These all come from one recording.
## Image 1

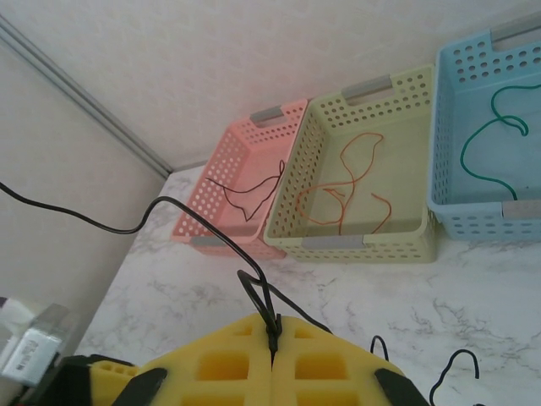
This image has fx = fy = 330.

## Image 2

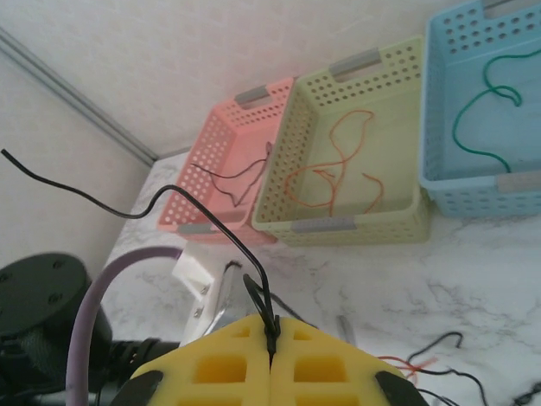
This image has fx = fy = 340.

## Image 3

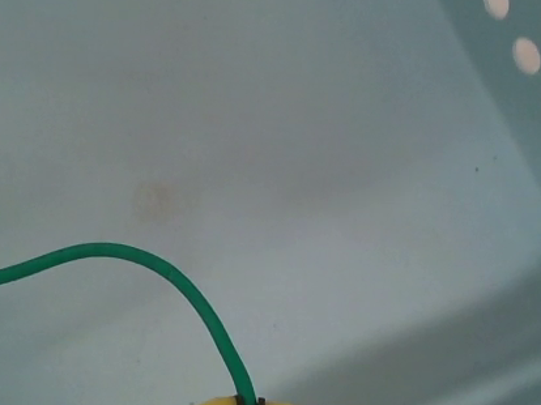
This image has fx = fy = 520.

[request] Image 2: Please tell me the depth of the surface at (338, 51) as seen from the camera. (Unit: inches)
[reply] about 21.9 inches
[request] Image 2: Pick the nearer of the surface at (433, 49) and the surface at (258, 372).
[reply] the surface at (258, 372)
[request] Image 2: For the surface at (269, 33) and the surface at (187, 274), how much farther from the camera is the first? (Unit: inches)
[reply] about 14.3 inches
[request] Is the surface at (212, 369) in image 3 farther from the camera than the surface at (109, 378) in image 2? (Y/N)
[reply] N
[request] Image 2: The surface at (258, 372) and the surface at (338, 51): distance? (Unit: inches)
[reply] about 22.7 inches
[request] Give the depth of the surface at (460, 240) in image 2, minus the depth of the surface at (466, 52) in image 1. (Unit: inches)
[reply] -3.8 inches
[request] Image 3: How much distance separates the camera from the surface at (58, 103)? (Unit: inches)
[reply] about 5.6 inches
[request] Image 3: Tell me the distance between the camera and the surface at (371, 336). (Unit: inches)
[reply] about 5.5 inches
